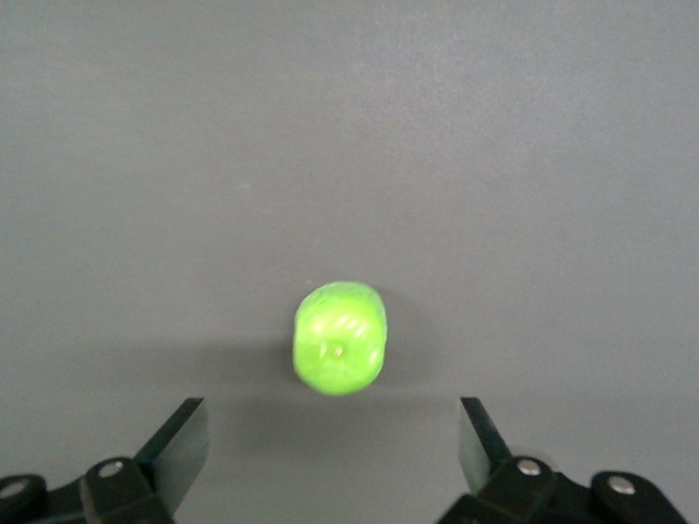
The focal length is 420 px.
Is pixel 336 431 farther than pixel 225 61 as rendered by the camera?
Yes

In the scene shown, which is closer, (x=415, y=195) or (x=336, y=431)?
(x=415, y=195)

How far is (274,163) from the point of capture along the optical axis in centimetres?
31.0

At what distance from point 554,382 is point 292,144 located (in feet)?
0.891

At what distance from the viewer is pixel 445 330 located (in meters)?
0.325

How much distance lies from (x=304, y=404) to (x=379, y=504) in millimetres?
105

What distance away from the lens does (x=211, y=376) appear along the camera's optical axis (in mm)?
330

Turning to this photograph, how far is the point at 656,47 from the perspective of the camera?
0.981 feet

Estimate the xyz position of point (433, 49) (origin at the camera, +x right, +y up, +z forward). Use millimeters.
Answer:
(58, 153, 300)

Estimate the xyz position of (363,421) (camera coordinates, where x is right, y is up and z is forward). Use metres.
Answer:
(0.009, -0.125, 0.334)

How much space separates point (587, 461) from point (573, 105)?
0.277 m

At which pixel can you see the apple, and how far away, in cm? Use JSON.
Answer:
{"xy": [339, 337], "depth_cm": 25.1}

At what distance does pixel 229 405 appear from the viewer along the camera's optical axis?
33.3cm

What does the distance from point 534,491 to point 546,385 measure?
26.3 centimetres

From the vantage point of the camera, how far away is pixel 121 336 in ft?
1.072

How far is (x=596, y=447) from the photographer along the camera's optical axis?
335mm

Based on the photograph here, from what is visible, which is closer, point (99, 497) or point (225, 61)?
point (99, 497)

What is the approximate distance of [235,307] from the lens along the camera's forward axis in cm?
32.3
